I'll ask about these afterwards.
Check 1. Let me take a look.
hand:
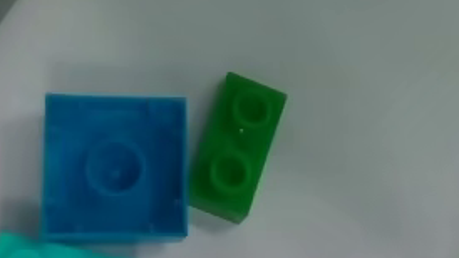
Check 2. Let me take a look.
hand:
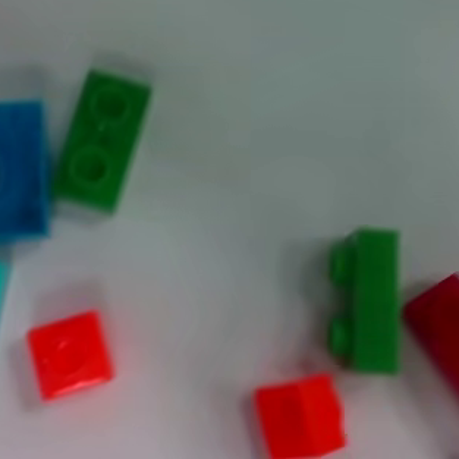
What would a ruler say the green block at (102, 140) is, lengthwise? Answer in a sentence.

My estimate is 32 mm.

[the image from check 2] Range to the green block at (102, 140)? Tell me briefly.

About 204 mm from the camera.

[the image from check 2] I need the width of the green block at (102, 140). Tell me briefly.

Probably around 16 mm.

